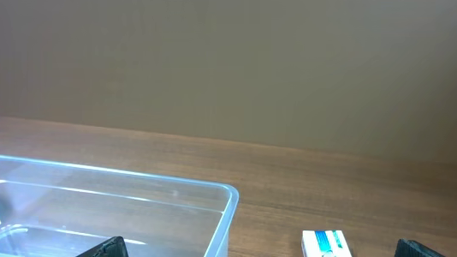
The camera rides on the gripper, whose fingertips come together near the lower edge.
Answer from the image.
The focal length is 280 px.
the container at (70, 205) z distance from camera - 33cm
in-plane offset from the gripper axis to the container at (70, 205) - left by 24cm; down by 12cm
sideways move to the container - left by 24cm
